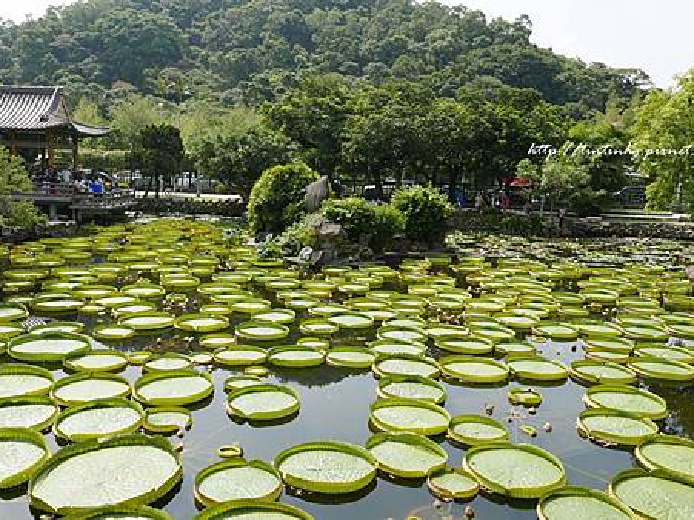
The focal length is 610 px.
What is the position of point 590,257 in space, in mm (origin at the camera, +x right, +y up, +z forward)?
(8971, 86, 23016)

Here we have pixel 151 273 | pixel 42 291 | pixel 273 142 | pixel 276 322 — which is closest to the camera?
pixel 276 322

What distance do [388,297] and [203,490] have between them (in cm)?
888

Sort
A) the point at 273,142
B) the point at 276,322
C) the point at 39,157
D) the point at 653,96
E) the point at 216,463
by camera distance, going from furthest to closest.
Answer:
the point at 39,157, the point at 273,142, the point at 653,96, the point at 276,322, the point at 216,463

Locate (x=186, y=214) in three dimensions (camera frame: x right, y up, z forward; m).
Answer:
(-9.80, 2.78, 37.20)

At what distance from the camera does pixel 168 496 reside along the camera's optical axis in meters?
5.84

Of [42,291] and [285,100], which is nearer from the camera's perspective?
[42,291]

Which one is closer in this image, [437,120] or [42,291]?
[42,291]

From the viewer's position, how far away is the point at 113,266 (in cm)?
1650

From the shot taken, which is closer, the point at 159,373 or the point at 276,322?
the point at 159,373

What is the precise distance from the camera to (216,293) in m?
13.8

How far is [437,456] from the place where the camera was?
653 cm

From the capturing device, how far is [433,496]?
19.8 feet

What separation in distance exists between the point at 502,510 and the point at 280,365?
4.52 meters

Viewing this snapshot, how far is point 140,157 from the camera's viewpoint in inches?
1460

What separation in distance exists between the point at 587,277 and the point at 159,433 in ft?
49.8

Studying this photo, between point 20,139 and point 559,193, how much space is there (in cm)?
2593

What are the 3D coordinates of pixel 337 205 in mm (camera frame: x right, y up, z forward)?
(-315, 1826, 20502)

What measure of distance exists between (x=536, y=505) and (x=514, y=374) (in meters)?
3.80

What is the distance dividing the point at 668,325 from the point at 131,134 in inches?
1482

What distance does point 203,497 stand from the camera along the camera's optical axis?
558 cm

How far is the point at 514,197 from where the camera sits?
4071cm

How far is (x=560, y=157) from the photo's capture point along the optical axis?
3050 cm
